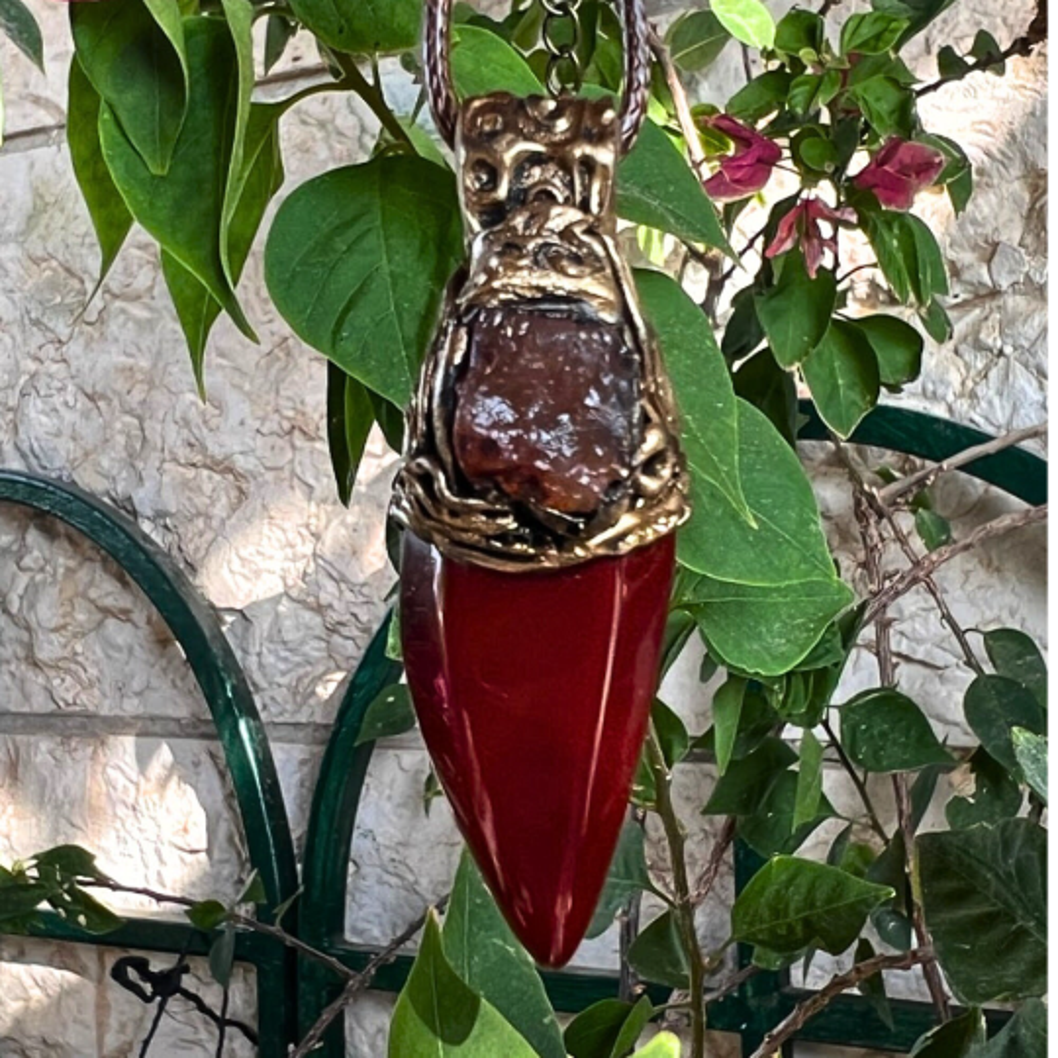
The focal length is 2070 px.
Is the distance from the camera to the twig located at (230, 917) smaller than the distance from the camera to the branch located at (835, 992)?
no

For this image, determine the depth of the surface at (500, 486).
approximately 313 mm

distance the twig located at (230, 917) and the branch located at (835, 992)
approximately 281 mm

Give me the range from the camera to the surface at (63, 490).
approximately 864 mm

